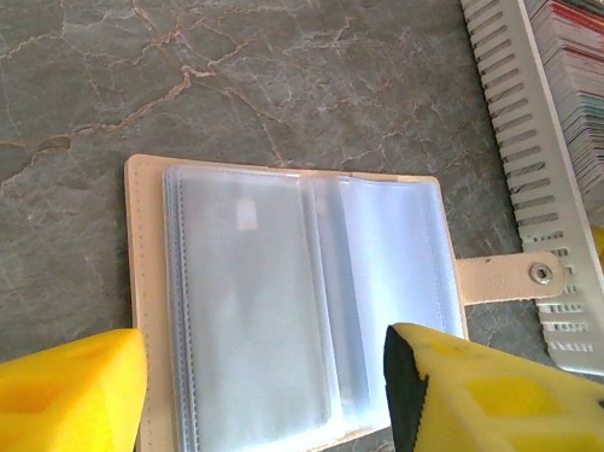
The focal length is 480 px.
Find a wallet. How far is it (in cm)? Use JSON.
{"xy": [275, 275], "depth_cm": 16.7}
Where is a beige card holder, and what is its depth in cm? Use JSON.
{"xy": [516, 276], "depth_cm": 23.3}
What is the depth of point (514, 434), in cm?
5.6
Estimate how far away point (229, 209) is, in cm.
16.4
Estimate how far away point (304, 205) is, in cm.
18.4
